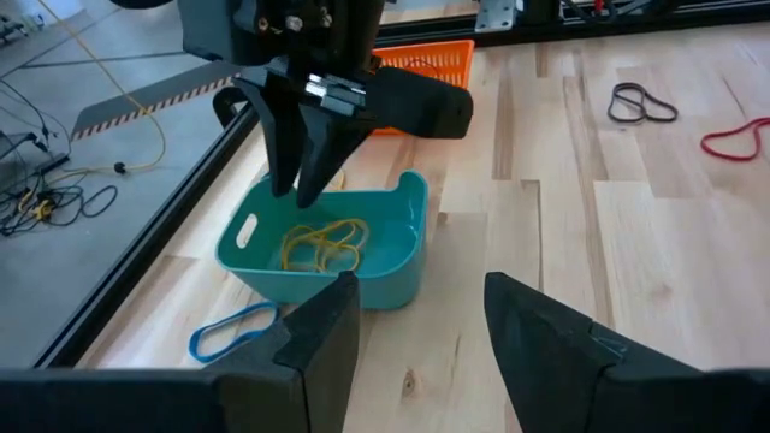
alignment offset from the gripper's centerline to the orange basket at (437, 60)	right 47 mm, up 76 mm
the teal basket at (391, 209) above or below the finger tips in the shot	above
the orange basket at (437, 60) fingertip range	418 mm
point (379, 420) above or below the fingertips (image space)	below
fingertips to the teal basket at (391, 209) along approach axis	221 mm
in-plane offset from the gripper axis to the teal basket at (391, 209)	left 8 mm, down 50 mm
